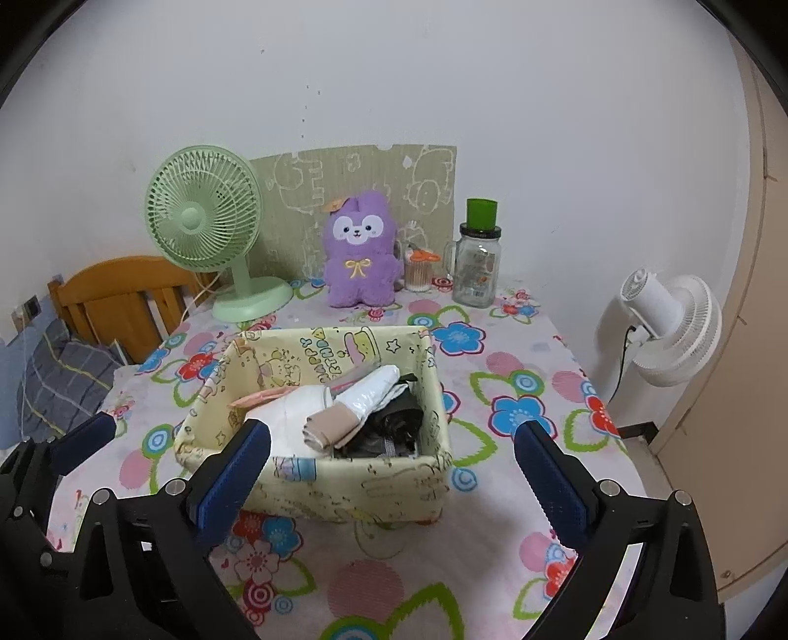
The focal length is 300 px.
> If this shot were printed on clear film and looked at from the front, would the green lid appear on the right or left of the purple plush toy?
Right
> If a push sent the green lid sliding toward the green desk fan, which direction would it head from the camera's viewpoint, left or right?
Left
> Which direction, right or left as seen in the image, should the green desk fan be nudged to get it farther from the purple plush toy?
Left
